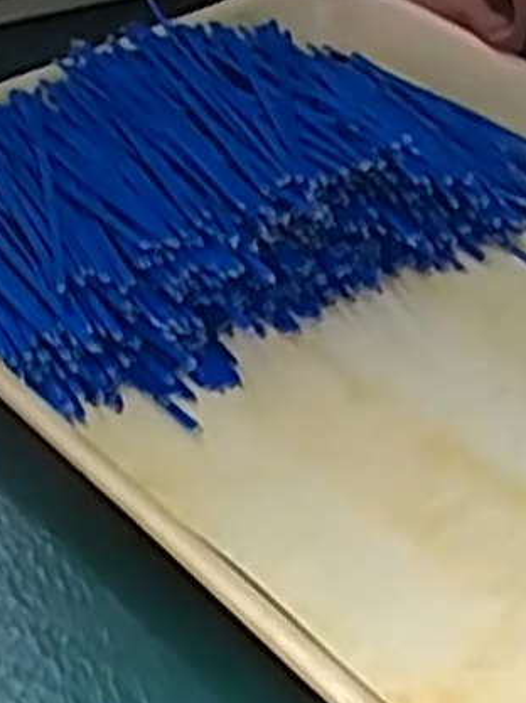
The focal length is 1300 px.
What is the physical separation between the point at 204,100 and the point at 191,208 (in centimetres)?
4.2

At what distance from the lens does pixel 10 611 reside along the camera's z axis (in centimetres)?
28.8

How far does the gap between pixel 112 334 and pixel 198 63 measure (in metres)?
0.091

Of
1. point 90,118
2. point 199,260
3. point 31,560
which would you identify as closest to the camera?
point 31,560

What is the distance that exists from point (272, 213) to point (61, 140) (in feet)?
0.242

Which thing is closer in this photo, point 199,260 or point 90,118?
point 199,260

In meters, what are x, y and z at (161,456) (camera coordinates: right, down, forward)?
(-0.025, 0.025, 0.321)

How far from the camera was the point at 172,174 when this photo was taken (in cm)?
34.7

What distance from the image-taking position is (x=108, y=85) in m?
0.382

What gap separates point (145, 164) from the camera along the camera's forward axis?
35.2cm

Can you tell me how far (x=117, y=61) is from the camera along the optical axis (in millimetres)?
385

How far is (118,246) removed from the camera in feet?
1.116

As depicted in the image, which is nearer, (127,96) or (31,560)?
(31,560)

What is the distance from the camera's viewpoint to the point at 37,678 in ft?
0.904

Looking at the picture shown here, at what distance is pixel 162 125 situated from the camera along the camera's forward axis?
1.175 feet

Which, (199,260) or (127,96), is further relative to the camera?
(127,96)

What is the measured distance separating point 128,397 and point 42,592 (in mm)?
59

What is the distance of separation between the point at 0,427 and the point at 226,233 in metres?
0.073

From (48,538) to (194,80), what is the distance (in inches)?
5.41

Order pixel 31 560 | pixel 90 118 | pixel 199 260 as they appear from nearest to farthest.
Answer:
pixel 31 560 → pixel 199 260 → pixel 90 118

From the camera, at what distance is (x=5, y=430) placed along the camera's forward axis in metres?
0.319

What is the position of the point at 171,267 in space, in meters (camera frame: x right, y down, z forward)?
(-0.023, -0.021, 0.328)

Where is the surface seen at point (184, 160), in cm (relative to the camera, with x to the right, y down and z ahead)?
(-2.1, -5.1, 34.9)
